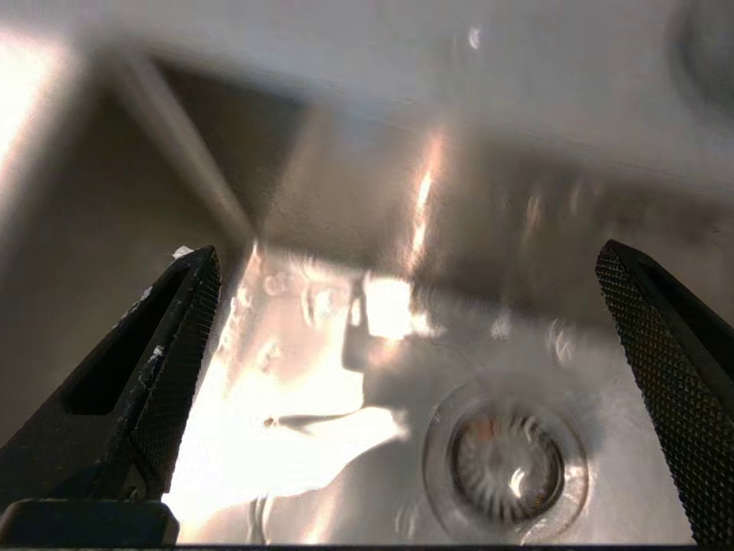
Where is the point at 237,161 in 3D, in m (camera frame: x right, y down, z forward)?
(-0.078, -0.068, 0.299)

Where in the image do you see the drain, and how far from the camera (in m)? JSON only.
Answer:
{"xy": [505, 463], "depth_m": 0.381}

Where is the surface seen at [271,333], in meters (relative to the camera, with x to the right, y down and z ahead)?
(-0.079, 0.048, 0.410)

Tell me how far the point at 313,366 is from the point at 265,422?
2.23 inches

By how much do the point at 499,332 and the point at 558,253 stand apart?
0.407ft

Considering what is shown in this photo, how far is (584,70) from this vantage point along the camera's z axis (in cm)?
24.1

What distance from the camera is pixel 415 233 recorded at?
1.048 ft

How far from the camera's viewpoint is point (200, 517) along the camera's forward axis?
1.199ft

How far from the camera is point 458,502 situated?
1.224 feet

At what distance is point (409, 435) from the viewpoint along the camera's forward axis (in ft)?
1.272

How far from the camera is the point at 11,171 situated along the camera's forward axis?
0.217 metres

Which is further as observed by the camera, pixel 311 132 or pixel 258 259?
pixel 258 259

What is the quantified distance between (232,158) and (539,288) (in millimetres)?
215

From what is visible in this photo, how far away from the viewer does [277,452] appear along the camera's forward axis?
383 mm

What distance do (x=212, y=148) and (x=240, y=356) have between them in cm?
18.1

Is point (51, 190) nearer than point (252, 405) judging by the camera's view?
Yes

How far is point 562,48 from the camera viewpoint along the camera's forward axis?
24.6cm
